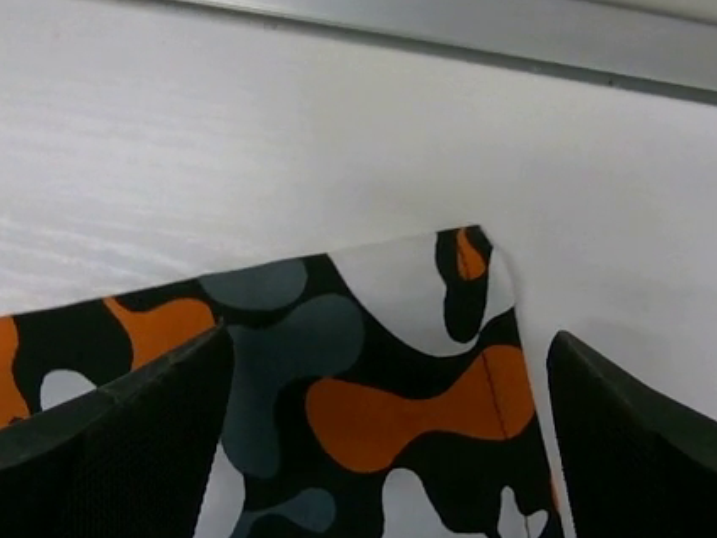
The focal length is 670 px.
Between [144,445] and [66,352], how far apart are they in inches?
2.89

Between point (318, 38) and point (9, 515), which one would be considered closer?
point (9, 515)

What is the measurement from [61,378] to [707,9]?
0.206 meters

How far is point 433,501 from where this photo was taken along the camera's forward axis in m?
0.172

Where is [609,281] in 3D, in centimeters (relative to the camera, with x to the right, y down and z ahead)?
(7.0, 0.4, 18.1)

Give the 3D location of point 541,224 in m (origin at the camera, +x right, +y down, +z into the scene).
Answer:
(0.051, -0.012, 0.182)

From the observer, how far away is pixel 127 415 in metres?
0.100

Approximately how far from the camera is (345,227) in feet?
0.587

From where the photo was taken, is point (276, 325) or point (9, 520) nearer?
point (9, 520)

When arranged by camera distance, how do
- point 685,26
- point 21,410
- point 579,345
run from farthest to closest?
point 685,26
point 21,410
point 579,345

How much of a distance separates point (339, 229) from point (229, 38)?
6.1 centimetres

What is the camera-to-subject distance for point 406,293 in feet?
0.582

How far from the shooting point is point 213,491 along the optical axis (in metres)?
0.169

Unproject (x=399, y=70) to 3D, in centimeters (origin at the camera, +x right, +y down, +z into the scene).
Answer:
(1.2, -5.6, 18.5)

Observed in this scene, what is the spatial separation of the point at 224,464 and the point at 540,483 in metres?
0.082

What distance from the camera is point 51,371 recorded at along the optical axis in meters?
0.167

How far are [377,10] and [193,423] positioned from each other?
124mm

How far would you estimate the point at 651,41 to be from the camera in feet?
0.626

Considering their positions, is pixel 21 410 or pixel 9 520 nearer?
pixel 9 520

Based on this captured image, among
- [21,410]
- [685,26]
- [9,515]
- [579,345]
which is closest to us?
[9,515]

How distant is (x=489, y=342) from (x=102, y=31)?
133 mm

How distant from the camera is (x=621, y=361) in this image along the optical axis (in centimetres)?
17.9

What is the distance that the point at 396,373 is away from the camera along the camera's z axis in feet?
0.571
